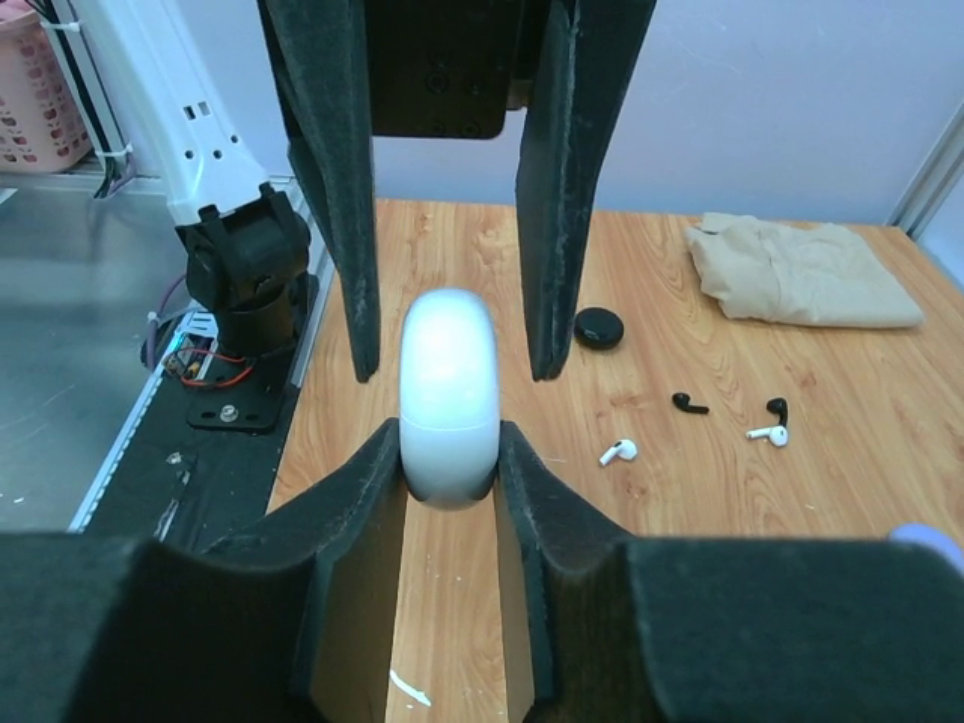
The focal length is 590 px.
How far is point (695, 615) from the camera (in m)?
0.032
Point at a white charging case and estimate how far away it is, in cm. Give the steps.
Location: (448, 384)
Edges: (449, 288), (449, 508)
Size in the image = 508 - 288 = 220 px
True size ~ 4.6 cm
Distance from the camera = focal length * true size / size in the image = 590 * 4.6 / 220 = 12.3 cm
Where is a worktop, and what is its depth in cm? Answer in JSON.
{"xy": [889, 437], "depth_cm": 50.4}
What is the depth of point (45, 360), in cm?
50.5
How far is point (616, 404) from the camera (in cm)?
51.3
